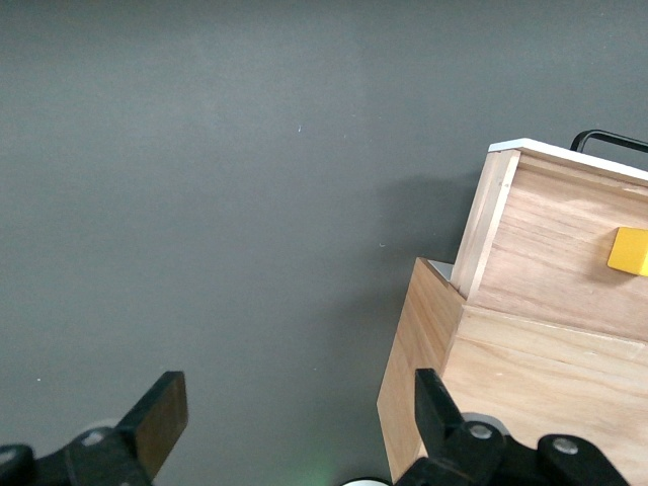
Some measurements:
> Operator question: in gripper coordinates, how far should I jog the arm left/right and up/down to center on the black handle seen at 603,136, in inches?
Right 12.1in, then up 6.3in.
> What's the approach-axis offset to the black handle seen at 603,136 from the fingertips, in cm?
27.1cm.
